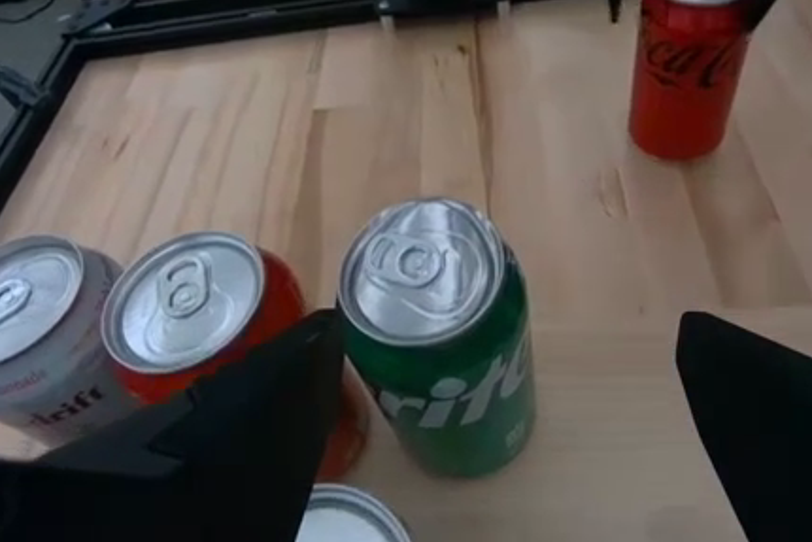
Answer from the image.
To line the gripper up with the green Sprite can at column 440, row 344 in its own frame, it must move 36 mm down.
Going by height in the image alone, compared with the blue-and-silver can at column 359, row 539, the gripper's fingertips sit higher.
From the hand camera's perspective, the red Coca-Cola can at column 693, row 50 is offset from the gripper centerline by 36 mm up.
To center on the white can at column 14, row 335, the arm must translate left.
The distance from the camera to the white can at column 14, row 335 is 199 mm.
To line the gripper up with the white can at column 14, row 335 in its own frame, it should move 157 mm to the left and 43 mm down.
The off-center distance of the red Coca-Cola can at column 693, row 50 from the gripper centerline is 122 mm to the right.
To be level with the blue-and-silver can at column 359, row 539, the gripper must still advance 8 mm.
